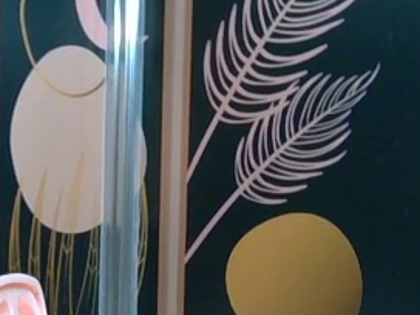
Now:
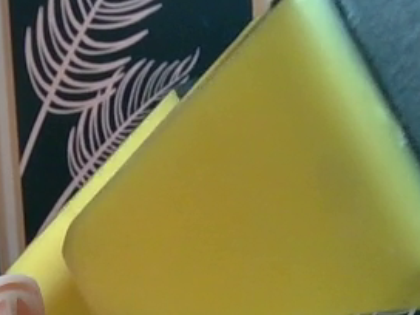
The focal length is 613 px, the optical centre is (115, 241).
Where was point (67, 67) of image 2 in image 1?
[242, 79]
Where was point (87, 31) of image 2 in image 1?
[265, 45]
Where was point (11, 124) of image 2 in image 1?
[183, 131]
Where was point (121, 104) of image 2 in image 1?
[293, 116]
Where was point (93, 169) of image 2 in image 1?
[259, 178]
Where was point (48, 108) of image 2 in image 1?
[220, 118]
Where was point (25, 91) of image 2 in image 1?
[200, 101]
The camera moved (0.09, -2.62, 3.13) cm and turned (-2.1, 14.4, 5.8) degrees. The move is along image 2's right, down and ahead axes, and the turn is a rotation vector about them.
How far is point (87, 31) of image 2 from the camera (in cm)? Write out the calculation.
Match in image 1: (265, 45)
Lens distortion: small
Corrected for the turn = (265, 45) rotated by (2.1, -14.4, -5.8) degrees = (88, 19)
Disparity in y = 19 - 31 = -12 px
Pixels from centre = 19 - 241 = -222 px
Depth = (focal length * move down - pixels from centre * move ahead) / disparity = (613 * (-2.62) - (-222) * 3.13) / (-12) = (-1606.06 - (-694.86)) / (-12) = -911.2 / (-12) = 75.9 cm
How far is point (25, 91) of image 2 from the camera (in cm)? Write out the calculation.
Match in image 1: (200, 101)
Lens distortion: small
Corrected for the turn = (200, 101) rotated by (2.1, -14.4, -5.8) degrees = (29, 77)
Disparity in y = 77 - 91 = -14 px
Pixels from centre = 77 - 241 = -164 px
Depth = (focal length * move down - pixels from centre * move ahead) / disparity = (613 * (-2.62) - (-164) * 3.13) / (-14) = (-1606.06 - (-513.32)) / (-14) = -1092.74 / (-14) = 78.1 cm
